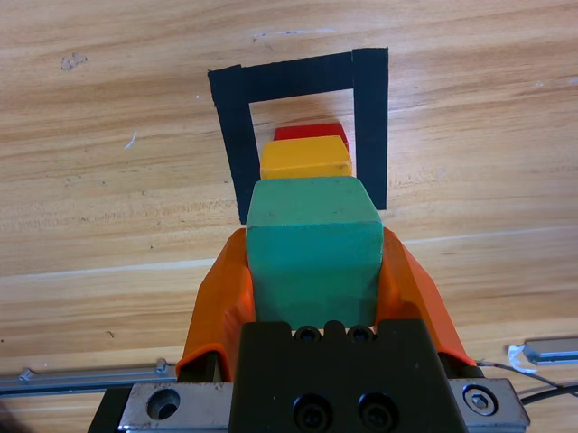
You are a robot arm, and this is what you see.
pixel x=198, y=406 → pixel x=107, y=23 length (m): 0.21
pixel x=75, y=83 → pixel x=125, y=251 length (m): 0.12
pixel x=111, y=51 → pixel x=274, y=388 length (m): 0.21
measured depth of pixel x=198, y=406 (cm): 7
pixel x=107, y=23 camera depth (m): 0.19
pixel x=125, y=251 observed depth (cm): 27
